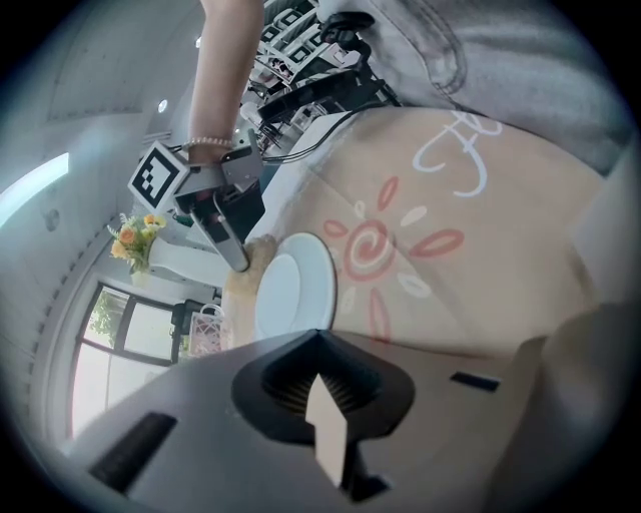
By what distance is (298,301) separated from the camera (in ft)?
0.449

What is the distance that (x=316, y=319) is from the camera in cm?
11.0

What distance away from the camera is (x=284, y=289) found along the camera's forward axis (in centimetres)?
15.6

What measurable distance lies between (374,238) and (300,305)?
88 mm

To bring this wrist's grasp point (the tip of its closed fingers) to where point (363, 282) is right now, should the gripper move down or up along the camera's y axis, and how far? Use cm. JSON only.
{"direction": "up", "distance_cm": 3.8}

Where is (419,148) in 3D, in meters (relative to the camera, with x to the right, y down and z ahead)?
(0.076, -0.086, 0.089)

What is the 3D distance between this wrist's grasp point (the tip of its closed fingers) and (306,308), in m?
0.030

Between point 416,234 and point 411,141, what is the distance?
0.089 meters

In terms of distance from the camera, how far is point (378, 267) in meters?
0.091

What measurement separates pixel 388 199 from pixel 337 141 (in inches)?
6.05

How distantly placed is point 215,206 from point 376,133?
0.198 m

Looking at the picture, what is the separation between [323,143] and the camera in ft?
0.707

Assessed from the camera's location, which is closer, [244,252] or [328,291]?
[328,291]

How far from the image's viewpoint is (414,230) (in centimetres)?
8.0

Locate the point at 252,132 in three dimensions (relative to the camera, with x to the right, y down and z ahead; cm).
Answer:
(-8.2, -15.2, 14.0)

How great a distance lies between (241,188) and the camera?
0.160 metres

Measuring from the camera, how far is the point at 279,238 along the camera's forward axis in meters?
0.209

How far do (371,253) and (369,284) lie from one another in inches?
0.80

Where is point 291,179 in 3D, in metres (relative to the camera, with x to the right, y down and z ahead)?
(-0.054, -0.146, 0.255)

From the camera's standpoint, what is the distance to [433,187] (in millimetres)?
76

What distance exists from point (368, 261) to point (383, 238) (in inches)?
0.70

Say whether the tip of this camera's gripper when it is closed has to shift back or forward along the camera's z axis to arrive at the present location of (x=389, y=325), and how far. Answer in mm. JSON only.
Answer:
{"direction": "back", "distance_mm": 36}

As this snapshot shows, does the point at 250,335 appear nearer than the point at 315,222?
No

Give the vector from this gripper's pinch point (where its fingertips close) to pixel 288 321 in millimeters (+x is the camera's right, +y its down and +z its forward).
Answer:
(-40, 8, 31)

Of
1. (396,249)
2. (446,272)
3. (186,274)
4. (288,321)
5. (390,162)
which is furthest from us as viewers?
(186,274)

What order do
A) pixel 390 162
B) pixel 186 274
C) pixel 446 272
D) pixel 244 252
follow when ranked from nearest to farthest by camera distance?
pixel 446 272, pixel 390 162, pixel 244 252, pixel 186 274

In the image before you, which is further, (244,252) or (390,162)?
(244,252)
